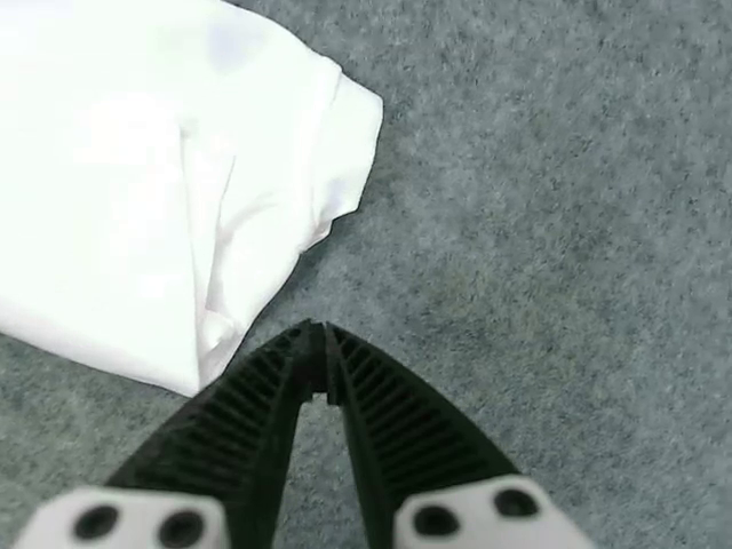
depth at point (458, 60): 20.7 cm
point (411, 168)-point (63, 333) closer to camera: Point (63, 333)
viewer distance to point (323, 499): 22.0 cm
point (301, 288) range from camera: 20.4 cm
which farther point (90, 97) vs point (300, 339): Point (90, 97)
